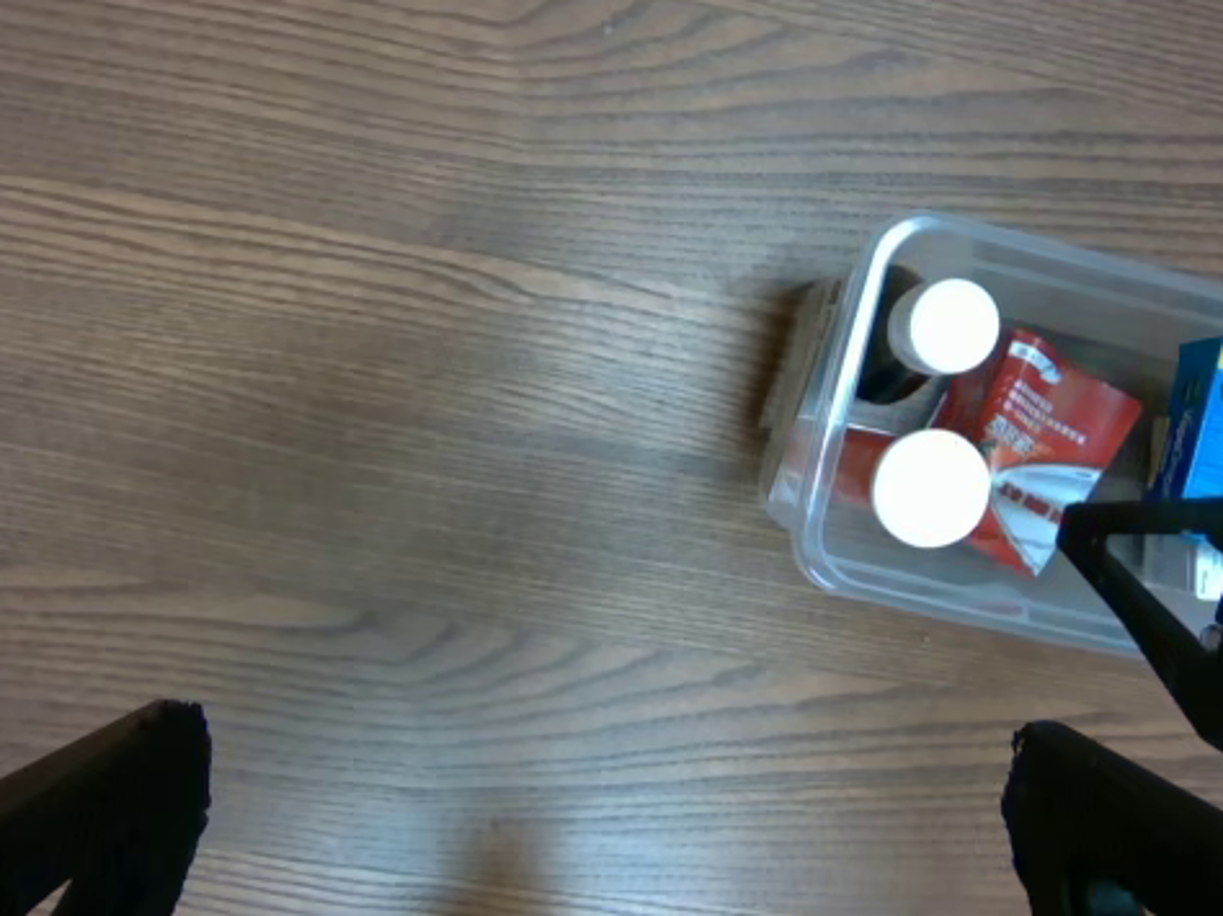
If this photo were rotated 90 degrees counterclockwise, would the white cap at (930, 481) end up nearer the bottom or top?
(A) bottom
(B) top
(B)
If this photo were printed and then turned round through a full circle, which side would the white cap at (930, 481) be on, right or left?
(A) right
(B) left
(A)
